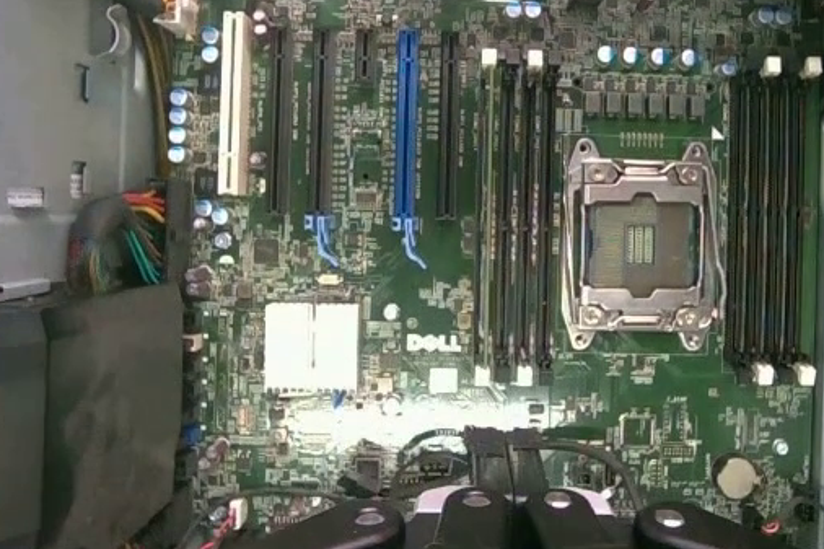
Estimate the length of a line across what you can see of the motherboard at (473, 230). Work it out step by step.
Actual size ≈ 30.8 cm
Endpoints: (194, 230), (815, 230)
Size in the image = 815 - 194 = 621 px
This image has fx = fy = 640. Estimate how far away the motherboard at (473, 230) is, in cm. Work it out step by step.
Depth = focal length · actual size / size in the image = 640 · 30.8 / 621 = 31.7 cm
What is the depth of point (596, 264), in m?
0.317
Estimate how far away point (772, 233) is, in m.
0.320
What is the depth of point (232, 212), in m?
0.314
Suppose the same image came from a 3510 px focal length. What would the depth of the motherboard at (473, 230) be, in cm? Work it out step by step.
Depth = focal length · actual size / size in the image = 3510 · 30.8 / 621 = 174.1 cm
